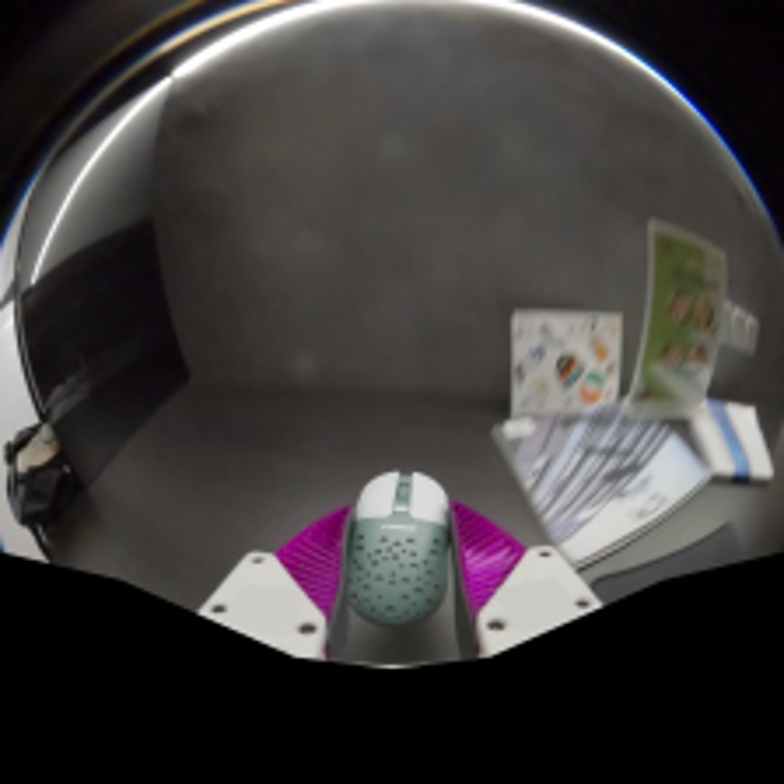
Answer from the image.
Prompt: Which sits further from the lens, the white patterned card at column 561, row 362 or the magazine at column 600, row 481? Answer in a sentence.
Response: In this photo, of the magazine at column 600, row 481 and the white patterned card at column 561, row 362, the more distant one is the white patterned card.

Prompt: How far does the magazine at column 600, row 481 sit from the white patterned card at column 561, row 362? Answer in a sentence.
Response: Going straight from the white patterned card at column 561, row 362 to the magazine at column 600, row 481 covers 7.5 inches.

